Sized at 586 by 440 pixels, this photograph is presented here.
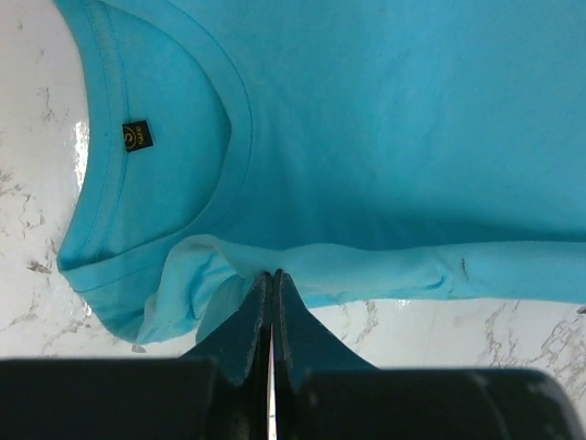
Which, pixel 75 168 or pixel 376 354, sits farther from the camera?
pixel 376 354

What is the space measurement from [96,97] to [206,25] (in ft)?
0.25

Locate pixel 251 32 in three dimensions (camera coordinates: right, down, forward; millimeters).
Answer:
(-25, -112, 255)

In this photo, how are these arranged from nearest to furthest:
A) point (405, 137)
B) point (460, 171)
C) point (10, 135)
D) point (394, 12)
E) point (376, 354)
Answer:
point (10, 135) → point (394, 12) → point (405, 137) → point (460, 171) → point (376, 354)

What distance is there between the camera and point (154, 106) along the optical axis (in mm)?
252

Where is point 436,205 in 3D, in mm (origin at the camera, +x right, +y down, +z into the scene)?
(108, -11, 327)

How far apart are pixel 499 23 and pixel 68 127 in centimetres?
29.0

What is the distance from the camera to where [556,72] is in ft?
1.05

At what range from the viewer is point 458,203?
0.33 m

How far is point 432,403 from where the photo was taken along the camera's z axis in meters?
0.03

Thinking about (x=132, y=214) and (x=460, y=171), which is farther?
(x=460, y=171)

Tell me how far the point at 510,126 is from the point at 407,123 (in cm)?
8.6

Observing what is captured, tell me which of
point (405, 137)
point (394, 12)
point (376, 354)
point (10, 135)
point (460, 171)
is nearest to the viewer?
point (10, 135)

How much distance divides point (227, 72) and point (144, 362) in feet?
0.81

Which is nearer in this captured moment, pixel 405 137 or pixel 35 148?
pixel 35 148

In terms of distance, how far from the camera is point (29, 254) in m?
0.26

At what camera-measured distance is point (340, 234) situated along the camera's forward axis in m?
0.31

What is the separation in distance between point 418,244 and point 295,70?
159mm

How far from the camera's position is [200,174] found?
273 millimetres

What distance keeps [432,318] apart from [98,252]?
0.873 feet

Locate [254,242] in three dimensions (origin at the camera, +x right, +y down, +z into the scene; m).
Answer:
(-0.027, 0.016, 0.296)

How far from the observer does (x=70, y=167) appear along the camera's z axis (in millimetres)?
251

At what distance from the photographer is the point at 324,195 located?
0.983 feet
